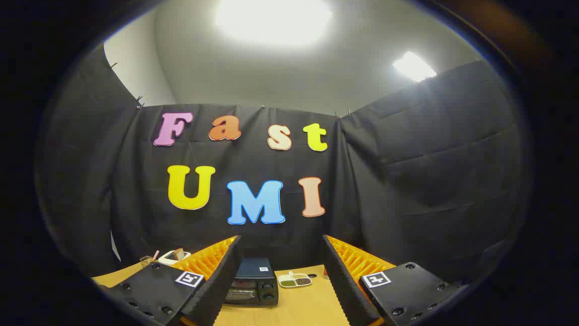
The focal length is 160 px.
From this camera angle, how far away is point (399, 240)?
0.61m

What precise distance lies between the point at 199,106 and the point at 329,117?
3.472 ft

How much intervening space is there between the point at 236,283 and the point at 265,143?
0.92 metres

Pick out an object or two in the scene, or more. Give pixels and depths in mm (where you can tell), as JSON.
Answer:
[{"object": "small black toaster oven", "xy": [255, 285], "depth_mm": 353}, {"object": "white divided dish", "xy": [294, 280], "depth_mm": 603}, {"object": "wooden table", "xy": [308, 309]}, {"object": "white toaster-like appliance", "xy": [173, 257], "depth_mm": 437}]

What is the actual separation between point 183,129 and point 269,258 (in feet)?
3.56

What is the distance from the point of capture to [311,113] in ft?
4.18

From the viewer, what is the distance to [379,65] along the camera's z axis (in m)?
1.26

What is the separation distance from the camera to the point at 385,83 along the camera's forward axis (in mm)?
1447

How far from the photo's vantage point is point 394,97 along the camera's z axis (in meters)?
0.80

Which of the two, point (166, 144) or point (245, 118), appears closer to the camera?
point (166, 144)

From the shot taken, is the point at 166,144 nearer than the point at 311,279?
No

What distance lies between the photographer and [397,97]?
77.5cm

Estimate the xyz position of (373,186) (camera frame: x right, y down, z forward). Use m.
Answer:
(0.512, 0.158, 0.883)

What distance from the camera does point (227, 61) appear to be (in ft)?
4.13

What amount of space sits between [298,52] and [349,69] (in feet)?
1.90

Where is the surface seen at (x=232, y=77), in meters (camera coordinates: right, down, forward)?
(-0.605, -1.067, 1.440)

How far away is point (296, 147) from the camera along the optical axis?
1.11 metres

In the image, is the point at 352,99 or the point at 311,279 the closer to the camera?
the point at 311,279
